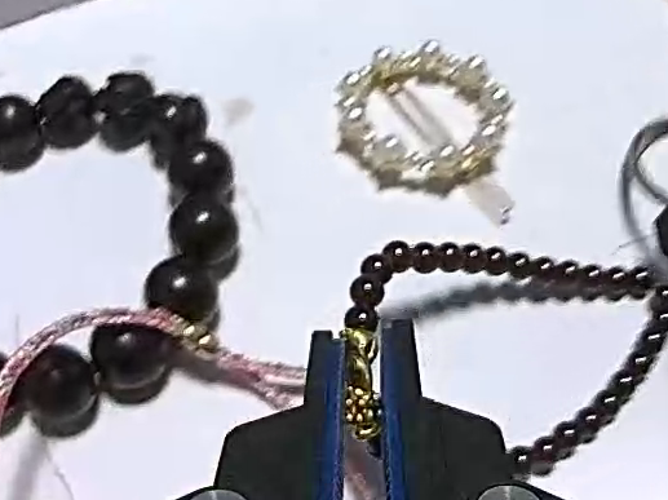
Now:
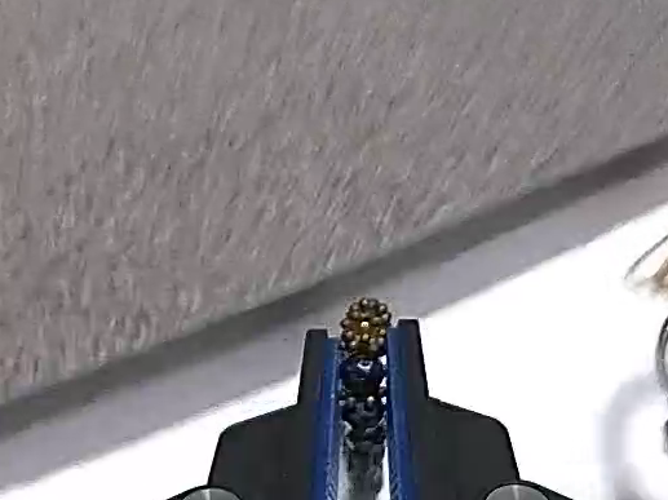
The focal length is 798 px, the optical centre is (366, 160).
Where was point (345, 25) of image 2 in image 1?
out of view
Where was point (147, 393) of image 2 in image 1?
out of view
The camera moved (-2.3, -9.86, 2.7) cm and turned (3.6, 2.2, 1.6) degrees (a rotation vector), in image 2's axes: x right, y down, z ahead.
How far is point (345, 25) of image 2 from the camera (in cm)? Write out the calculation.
In image 1: out of view, so can't triangulate
Depth by eye ≈ 28.7 cm
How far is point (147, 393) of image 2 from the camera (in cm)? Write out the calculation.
In image 1: out of view, so can't triangulate
Depth by eye ≈ 16.9 cm
